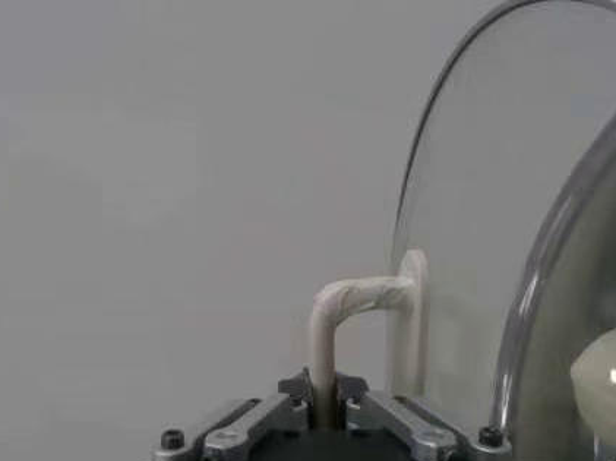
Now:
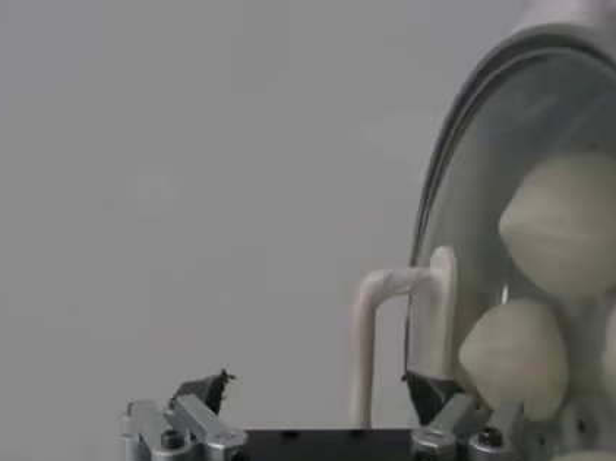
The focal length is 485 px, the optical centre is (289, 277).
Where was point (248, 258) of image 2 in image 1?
[324, 245]
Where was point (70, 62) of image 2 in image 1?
[183, 20]
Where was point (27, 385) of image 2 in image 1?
[81, 331]
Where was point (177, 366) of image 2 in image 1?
[233, 342]
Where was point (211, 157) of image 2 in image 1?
[305, 137]
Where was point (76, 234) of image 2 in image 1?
[157, 191]
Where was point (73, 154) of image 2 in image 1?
[169, 111]
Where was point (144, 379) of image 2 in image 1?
[196, 348]
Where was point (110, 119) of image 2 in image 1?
[211, 82]
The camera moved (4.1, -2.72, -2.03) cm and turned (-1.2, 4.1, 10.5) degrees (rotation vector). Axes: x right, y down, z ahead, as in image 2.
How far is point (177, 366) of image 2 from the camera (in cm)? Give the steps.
In image 1: (233, 342)
Lens distortion: small
Corrected for the turn = (233, 342) rotated by (1.2, -4.1, -10.5) degrees = (210, 345)
Disparity in x = 210 - 177 = 33 px
Pixels from centre = 210 - 289 = -79 px
Depth = (focal length × move right - pixels from centre × move ahead) / disparity = (485 × 4.1 - (-79) × (-2.03)) / 33 = (1988.5 - 160.37) / 33 = 1828.13 / 33 = 55.4 cm
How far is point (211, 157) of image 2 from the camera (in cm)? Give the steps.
In image 1: (305, 137)
Lens distortion: small
Corrected for the turn = (305, 137) rotated by (1.2, -4.1, -10.5) degrees = (244, 128)
Disparity in x = 244 - 211 = 33 px
Pixels from centre = 244 - 289 = -45 px
Depth = (focal length × move right - pixels from centre × move ahead) / disparity = (485 × 4.1 - (-45) × (-2.03)) / 33 = (1988.5 - 91.35) / 33 = 1897.15 / 33 = 57.5 cm
